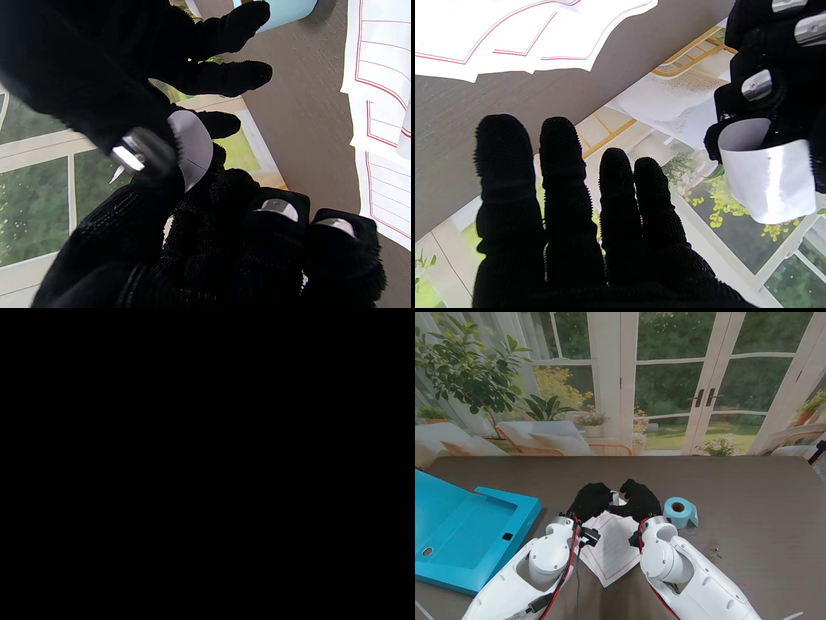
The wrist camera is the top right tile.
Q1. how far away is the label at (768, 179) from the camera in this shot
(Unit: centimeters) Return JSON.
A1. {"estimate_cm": 8}

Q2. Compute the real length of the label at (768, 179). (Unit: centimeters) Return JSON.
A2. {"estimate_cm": 4}

